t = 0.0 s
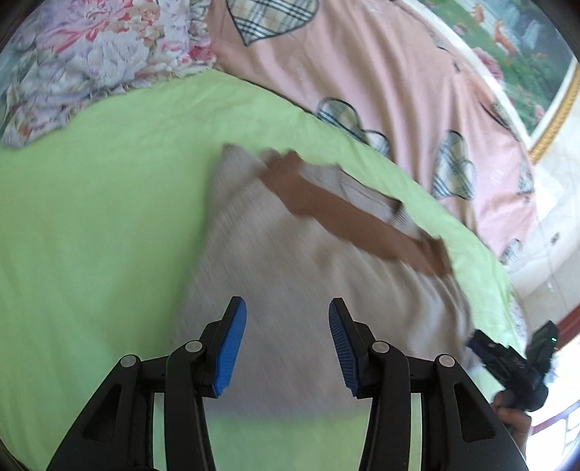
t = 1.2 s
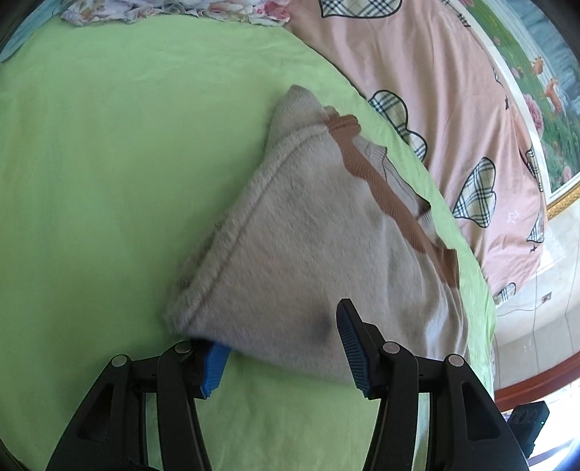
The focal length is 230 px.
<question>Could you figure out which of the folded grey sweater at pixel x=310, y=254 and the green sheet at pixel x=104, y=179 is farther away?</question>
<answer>Of the folded grey sweater at pixel x=310, y=254 and the green sheet at pixel x=104, y=179, the more remote from the camera is the folded grey sweater.</answer>
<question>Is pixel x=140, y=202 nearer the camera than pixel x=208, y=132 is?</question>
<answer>yep</answer>
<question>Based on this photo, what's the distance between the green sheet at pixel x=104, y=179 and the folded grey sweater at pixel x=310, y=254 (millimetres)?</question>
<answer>Measured point to point, the green sheet at pixel x=104, y=179 and the folded grey sweater at pixel x=310, y=254 are 124 millimeters apart.</answer>
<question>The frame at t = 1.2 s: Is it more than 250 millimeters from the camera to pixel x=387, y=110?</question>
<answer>yep</answer>
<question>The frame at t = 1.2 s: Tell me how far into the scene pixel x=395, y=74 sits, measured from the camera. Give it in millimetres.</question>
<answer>The z-distance from the camera to pixel x=395, y=74 is 367 millimeters.</answer>
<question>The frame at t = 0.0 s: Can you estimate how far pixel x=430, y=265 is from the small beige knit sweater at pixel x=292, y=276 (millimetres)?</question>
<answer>Measured in 3D, the distance from the small beige knit sweater at pixel x=292, y=276 to pixel x=430, y=265 is 306 millimeters.</answer>
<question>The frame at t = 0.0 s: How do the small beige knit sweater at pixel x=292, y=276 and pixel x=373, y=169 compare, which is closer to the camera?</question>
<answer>In the depth comparison of the small beige knit sweater at pixel x=292, y=276 and pixel x=373, y=169, the closer one is the small beige knit sweater at pixel x=292, y=276.</answer>
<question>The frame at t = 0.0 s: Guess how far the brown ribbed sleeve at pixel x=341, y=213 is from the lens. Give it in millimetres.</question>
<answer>The depth of the brown ribbed sleeve at pixel x=341, y=213 is 299 millimeters.</answer>
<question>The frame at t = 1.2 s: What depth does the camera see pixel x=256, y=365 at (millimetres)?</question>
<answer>The distance between the camera and pixel x=256, y=365 comes out to 103 millimeters.</answer>
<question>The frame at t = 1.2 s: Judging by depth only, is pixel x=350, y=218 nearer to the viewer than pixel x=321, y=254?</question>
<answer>nope</answer>
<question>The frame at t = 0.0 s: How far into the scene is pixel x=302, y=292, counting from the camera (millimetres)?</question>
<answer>From where the picture was taken, pixel x=302, y=292 is about 200 millimeters away.</answer>
